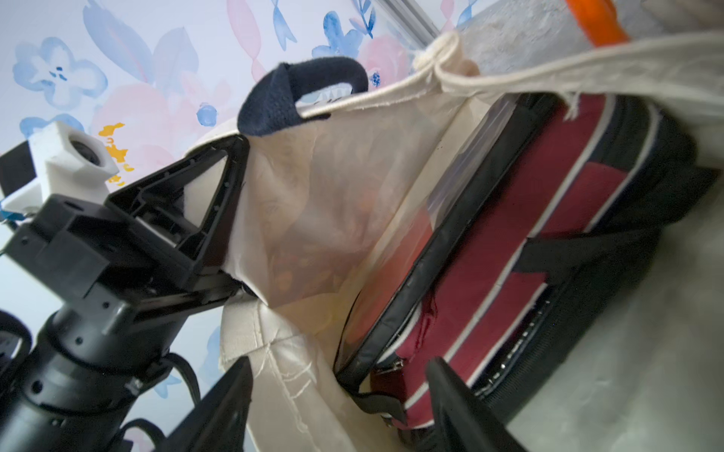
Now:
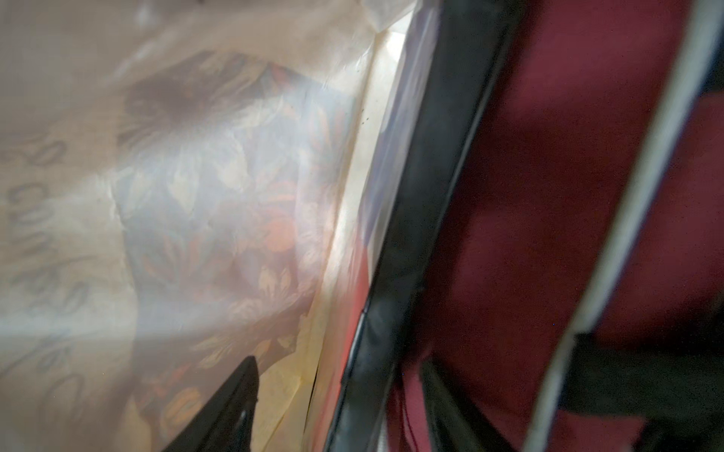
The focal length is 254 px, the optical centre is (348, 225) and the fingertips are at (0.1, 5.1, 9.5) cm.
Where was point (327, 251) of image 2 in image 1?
[385, 227]
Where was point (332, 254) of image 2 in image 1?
[387, 231]
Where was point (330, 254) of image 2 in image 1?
[385, 231]
